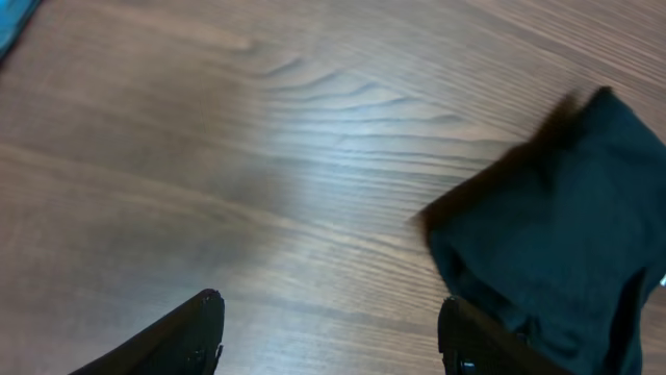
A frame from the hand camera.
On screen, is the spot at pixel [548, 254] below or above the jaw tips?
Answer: above
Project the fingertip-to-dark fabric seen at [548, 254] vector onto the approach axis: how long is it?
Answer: 145mm
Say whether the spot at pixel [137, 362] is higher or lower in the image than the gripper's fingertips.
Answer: lower
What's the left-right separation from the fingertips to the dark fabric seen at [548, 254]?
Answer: right: 171mm
